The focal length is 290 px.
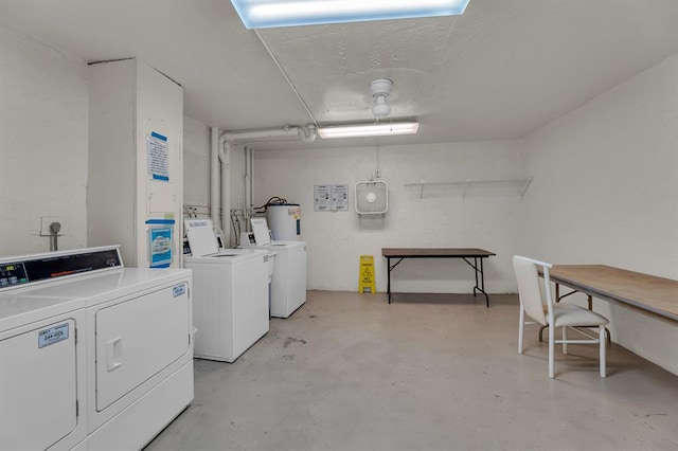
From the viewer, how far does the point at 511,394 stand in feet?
6.62

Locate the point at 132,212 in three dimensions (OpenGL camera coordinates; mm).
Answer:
(-1480, 95, -2109)

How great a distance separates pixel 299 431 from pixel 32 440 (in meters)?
1.16

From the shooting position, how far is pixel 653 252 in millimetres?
2373

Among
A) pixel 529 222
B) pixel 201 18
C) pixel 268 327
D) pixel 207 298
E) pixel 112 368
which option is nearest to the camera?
pixel 112 368

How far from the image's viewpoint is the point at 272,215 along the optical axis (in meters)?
4.44

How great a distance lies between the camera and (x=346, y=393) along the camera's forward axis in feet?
6.73

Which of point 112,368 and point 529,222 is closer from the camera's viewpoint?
point 112,368

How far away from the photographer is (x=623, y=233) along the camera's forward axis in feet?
8.71

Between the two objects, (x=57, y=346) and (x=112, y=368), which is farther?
(x=112, y=368)

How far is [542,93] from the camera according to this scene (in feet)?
9.16

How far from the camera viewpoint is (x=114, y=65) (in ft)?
6.97

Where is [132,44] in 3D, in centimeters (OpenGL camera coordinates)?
(-138, 121, -196)

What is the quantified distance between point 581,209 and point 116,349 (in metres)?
4.15

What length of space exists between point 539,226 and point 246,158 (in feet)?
14.4

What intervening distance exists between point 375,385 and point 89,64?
3163 millimetres

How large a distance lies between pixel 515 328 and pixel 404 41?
3.05m

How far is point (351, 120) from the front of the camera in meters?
3.51

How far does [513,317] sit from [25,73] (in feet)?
16.0

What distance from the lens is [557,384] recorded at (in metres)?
2.13

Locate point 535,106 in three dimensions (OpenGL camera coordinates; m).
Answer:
(2.09, 1.27, -3.12)

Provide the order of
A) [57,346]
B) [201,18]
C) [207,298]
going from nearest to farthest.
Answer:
[57,346] < [201,18] < [207,298]

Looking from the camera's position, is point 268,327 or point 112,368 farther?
point 268,327
